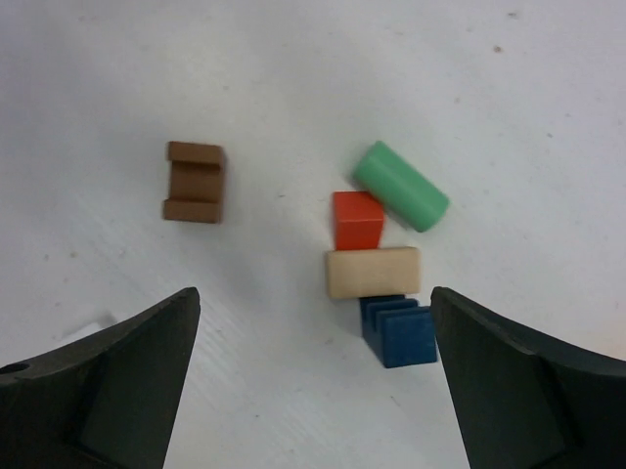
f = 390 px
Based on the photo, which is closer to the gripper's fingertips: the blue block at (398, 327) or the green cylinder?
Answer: blue block
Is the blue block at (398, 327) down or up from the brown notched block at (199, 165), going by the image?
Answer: down
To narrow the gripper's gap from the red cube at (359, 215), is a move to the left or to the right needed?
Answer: right
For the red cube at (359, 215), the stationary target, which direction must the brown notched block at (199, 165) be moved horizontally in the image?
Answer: right
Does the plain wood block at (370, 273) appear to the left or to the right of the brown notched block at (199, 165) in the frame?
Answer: right
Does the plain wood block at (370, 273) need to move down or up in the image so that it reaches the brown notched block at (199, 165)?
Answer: up
